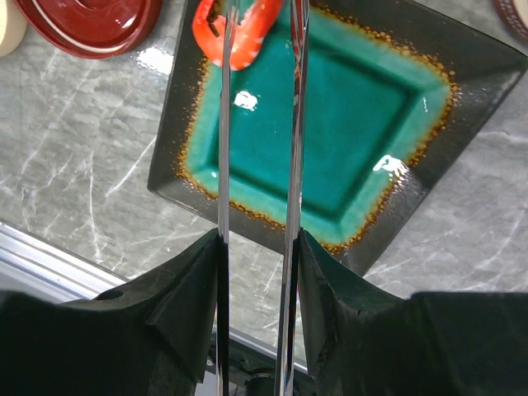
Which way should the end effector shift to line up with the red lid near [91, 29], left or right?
left
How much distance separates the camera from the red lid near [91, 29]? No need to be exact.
~10 in
